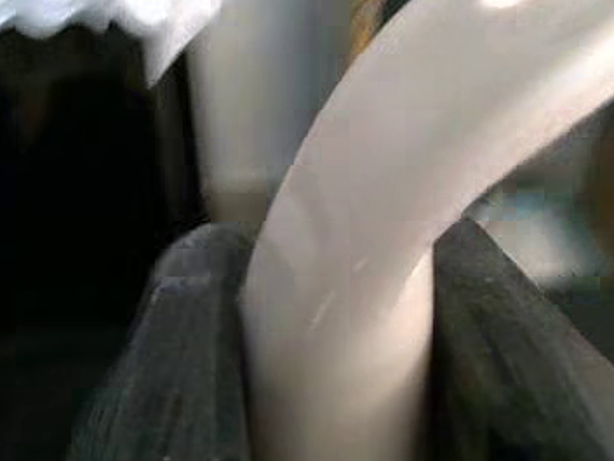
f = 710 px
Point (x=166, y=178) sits 78.3 cm from the camera.
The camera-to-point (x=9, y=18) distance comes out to 53.7 cm.
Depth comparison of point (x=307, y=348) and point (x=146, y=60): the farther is point (x=146, y=60).
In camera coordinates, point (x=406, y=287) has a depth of 6.2 cm.
